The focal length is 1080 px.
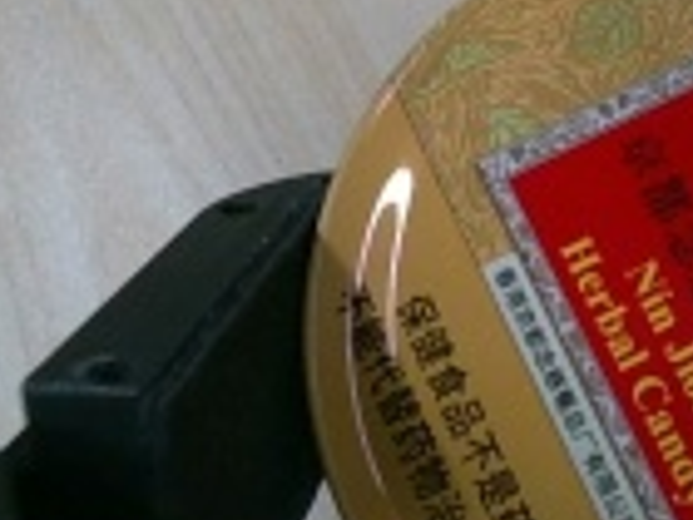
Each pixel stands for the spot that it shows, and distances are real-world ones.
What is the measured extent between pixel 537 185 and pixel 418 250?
1.0 centimetres

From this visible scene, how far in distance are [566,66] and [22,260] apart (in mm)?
86

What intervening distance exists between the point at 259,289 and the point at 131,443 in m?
0.02

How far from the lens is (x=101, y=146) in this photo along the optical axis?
0.477ft

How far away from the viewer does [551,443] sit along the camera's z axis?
0.253 feet

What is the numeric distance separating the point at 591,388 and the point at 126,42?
0.302 feet

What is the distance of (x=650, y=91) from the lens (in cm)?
7.8

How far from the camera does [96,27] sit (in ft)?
0.49

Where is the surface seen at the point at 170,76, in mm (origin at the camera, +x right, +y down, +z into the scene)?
(-22, -24, 145)

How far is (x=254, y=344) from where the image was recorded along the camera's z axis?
3.15 inches

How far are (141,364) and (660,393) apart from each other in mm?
35

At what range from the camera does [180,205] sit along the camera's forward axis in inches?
5.55

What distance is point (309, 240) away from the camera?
0.09 m

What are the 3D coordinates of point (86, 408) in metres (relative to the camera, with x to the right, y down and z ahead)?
(-0.014, 0.008, 0.069)

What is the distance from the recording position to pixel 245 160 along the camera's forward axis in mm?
140

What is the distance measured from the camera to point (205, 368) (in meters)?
0.07

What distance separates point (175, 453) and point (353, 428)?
1.6 centimetres

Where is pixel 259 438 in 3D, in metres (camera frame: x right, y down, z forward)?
(-0.006, 0.013, 0.082)
